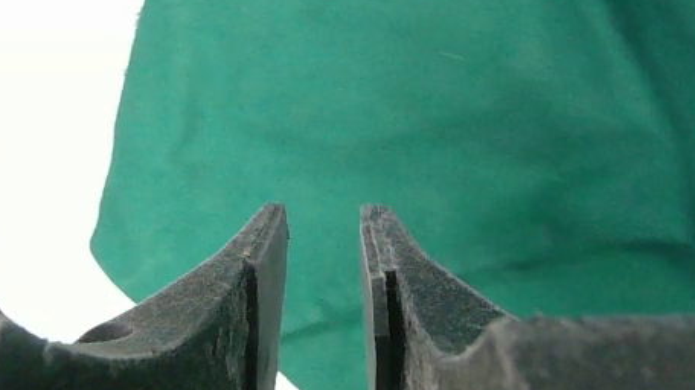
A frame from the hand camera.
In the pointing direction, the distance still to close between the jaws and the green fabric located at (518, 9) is 2.1 inches.
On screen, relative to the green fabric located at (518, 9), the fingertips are lower.
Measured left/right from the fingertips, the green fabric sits 2.2 inches right.
